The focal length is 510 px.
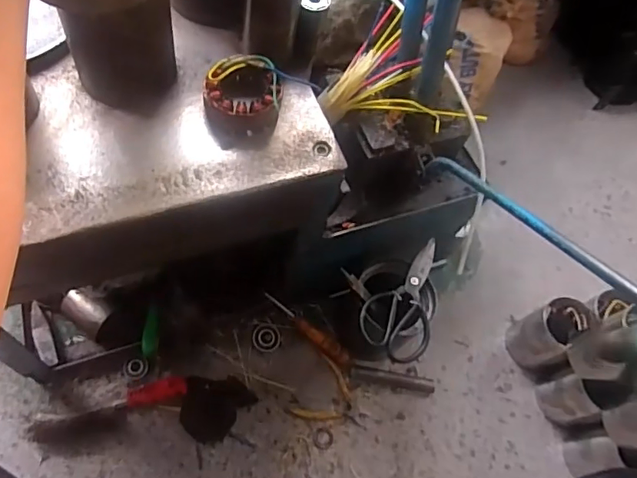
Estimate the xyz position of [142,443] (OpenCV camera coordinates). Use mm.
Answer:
(-277, 310, 806)

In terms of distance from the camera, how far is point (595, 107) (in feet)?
4.219

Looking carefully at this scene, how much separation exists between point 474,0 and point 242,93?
0.722 metres

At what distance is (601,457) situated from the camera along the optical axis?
85.1 cm

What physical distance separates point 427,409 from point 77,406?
0.561 m

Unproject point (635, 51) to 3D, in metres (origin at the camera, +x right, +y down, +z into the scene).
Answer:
(0.706, -0.432, 1.217)

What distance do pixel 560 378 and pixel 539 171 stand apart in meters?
0.486

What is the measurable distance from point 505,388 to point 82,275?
2.381 ft

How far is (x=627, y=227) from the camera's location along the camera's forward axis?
114.5 cm

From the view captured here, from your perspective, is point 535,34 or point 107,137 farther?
point 535,34

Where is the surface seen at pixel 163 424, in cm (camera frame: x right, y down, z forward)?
(-24.9, 28.6, 82.0)

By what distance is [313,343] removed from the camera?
0.902 metres

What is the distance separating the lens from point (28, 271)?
589 millimetres

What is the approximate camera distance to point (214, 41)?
61.3cm

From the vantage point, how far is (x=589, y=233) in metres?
1.131

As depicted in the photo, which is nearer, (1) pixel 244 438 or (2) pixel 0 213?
(2) pixel 0 213

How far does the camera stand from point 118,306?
31.91 inches

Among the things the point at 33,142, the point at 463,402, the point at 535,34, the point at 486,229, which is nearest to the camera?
the point at 33,142

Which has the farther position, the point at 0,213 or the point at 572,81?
the point at 572,81

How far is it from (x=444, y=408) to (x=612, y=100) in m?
0.866

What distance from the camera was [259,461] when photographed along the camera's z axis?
0.831 metres

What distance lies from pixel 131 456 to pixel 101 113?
538 mm

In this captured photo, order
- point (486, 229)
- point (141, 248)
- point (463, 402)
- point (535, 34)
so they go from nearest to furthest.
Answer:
1. point (141, 248)
2. point (463, 402)
3. point (486, 229)
4. point (535, 34)
